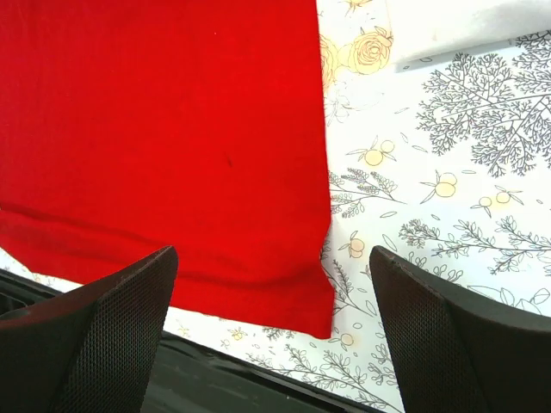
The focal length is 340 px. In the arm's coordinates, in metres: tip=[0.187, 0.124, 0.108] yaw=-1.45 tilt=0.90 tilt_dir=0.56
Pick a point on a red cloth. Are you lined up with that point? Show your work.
Red cloth: pixel (161, 120)
Going straight down, the gripper lands at: (340, 227)
Gap right in the image ≈ -0.164 m
Gap up in the image ≈ 0.085 m
Image right, in the arm's axes = (cos(yaw), sin(yaw)) = (cos(-1.45), sin(-1.45)) = (0.121, -0.993)
Image up, in the arm's axes = (-sin(yaw), cos(yaw)) = (0.993, 0.121)
Move = gap right · image right + gap up · image up = -0.164 · (0.121, -0.993) + 0.085 · (0.993, 0.121) = (0.065, 0.173) m
Target = tip + move = (0.187, 0.124) + (0.065, 0.173) = (0.252, 0.297) m
Distance to move = √(0.065² + 0.173²) = 0.185 m
Lined up (within 0.02 m)? 0.185 ≥ 0.02, so no
